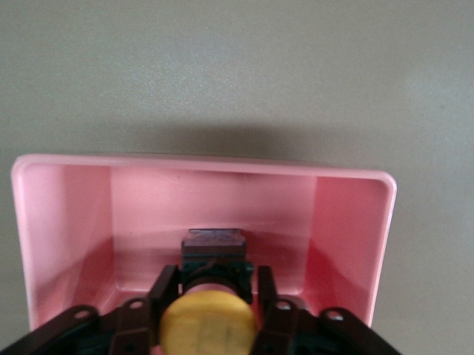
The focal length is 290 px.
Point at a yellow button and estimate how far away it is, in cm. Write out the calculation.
Location: (206, 322)
Edges: (160, 322), (255, 322)
Span in the image = 255 - 160 = 95 px
Actual span ≈ 3.8 cm
Distance = focal length * actual span / span in the image = 290 * 3.8 / 95 = 11.6 cm
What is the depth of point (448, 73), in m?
0.18
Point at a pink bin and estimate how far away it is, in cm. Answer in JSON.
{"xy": [104, 221], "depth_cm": 17.0}
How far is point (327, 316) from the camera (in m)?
0.11
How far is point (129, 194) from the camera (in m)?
0.18
